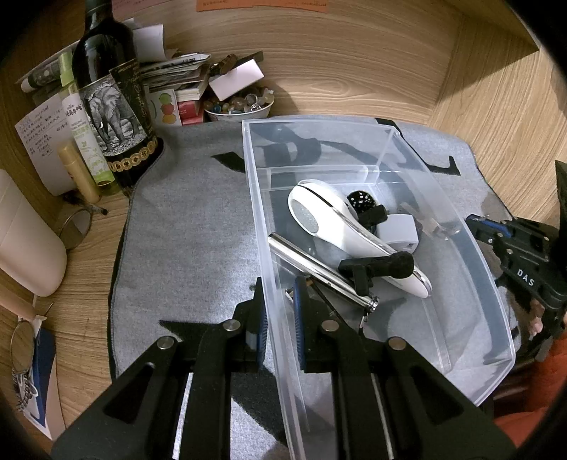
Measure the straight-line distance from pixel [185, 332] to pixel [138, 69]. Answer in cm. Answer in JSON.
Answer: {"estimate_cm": 24.5}
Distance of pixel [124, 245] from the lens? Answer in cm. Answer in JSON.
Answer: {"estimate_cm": 17.6}
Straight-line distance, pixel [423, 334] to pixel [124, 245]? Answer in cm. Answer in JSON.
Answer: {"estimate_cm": 29.5}
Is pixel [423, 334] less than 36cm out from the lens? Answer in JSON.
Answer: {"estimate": true}
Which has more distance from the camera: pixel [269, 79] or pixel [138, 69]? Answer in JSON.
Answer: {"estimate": "pixel [269, 79]"}
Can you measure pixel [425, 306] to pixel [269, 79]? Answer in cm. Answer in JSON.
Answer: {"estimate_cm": 39.3}
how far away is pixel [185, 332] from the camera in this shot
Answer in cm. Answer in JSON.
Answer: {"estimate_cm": 14.1}
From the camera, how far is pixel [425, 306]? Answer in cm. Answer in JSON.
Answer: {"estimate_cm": 16.2}
